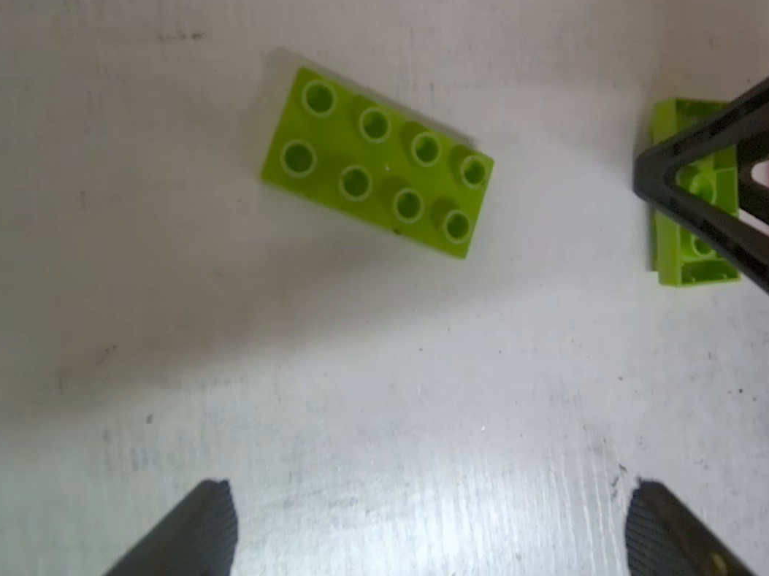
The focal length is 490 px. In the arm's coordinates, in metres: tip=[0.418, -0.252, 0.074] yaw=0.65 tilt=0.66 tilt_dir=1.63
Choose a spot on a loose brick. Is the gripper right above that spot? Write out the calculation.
Loose brick: at (378, 160)
Going straight down, the gripper lands at: (358, 423)
Offset right in the image ≈ 0.002 m
Offset up in the image ≈ 0.072 m
Image right, in the arm's axes = (cos(yaw), sin(yaw)) = (cos(0.65), sin(0.65)) = (0.796, 0.605)
Image up, in the arm's axes = (-sin(yaw), cos(yaw)) = (-0.605, 0.796)
Move = offset right * image right + offset up * image up = 0.002 * (0.796, 0.605) + 0.072 * (-0.605, 0.796) = (-0.042, 0.059) m
Goal = tip + move = (0.418, -0.252) + (-0.042, 0.059) = (0.376, -0.193) m
Length of the move = sqrt((-0.042)^2 + 0.059^2) = 0.072 m
Lined up (within 0.02 m)? 0.072 >= 0.02, so no
